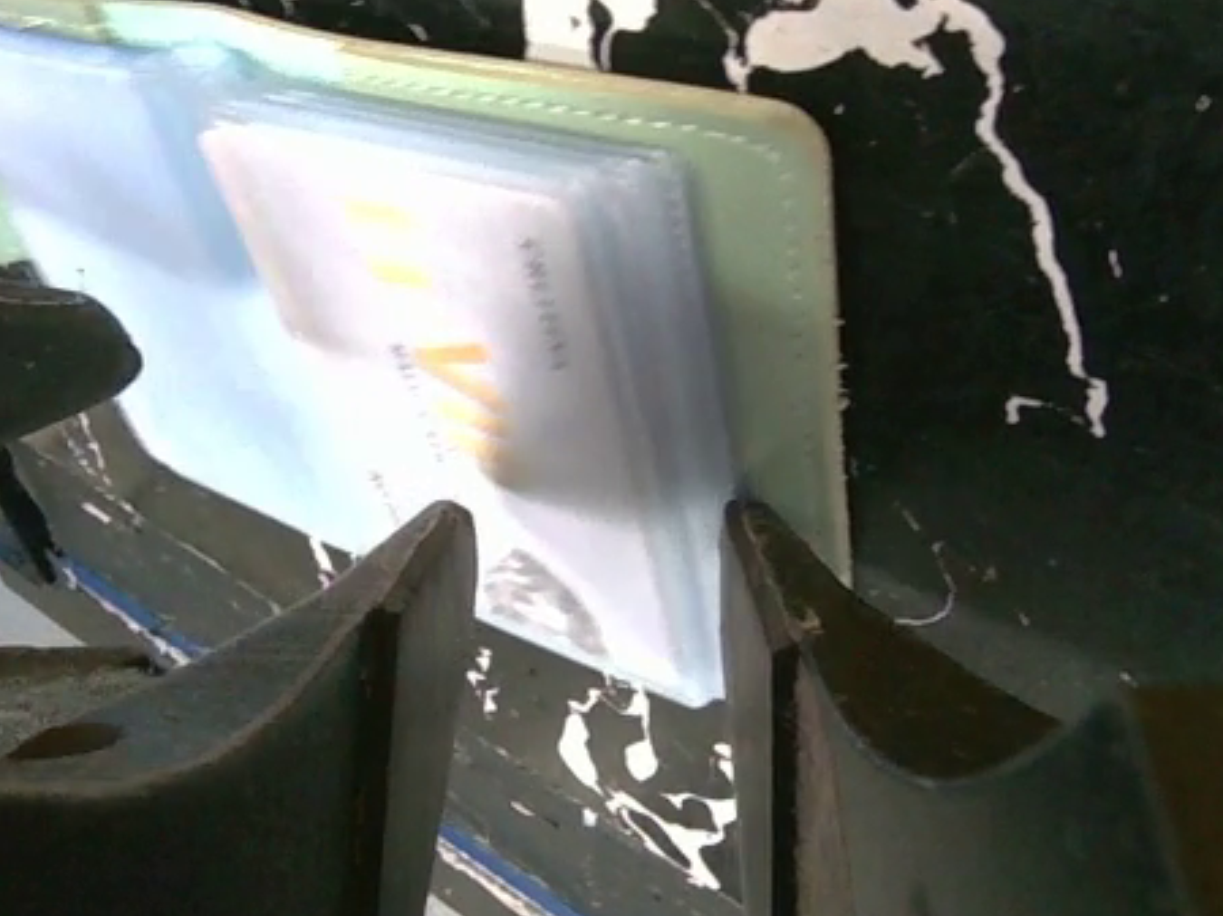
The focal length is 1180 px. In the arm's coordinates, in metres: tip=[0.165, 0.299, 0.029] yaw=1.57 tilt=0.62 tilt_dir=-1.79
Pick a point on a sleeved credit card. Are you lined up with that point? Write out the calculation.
Sleeved credit card: at (449, 349)
Spot straight below the gripper: (602, 513)
Gap right in the image ≈ -0.022 m
Gap up in the image ≈ 0.018 m
Image right, in the arm's axes = (cos(yaw), sin(yaw)) = (cos(1.57), sin(1.57)) = (0.001, 1.000)
Image up, in the arm's axes = (-sin(yaw), cos(yaw)) = (-1.000, 0.001)
Move = gap right × image right + gap up × image up = -0.022 × (0.001, 1.000) + 0.018 × (-1.000, 0.001) = (-0.018, -0.022) m
Target = tip + move = (0.165, 0.299) + (-0.018, -0.022) = (0.147, 0.277) m
Length of the move = √((-0.018)² + (-0.022)²) = 0.028 m
Lined up (within 0.02 m)? 0.028 ≥ 0.02, so no
